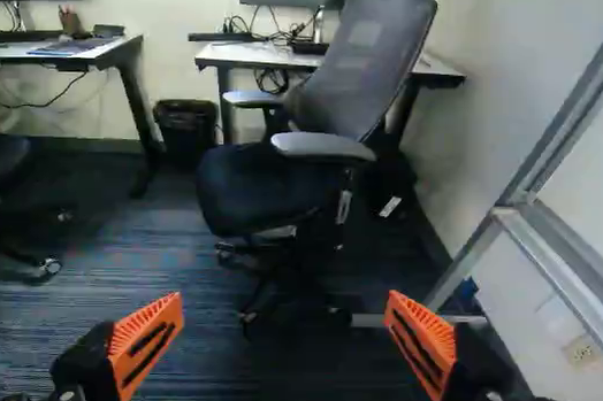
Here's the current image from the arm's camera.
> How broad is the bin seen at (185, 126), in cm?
33.0 cm
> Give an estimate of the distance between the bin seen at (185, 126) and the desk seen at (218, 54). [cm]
56.2 cm
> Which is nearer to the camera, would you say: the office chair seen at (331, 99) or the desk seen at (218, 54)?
the office chair
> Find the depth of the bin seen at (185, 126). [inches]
65.5 in
